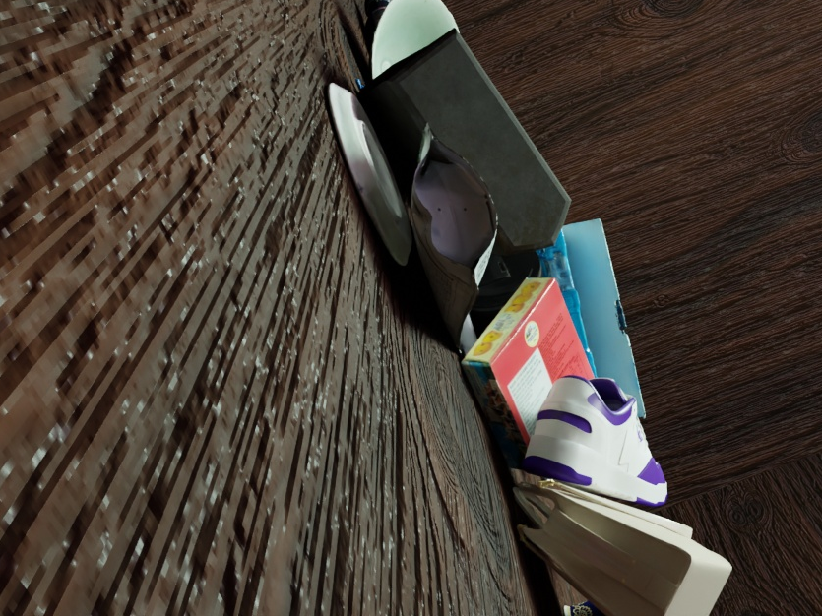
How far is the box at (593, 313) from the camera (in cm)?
105.9
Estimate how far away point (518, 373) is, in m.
0.902
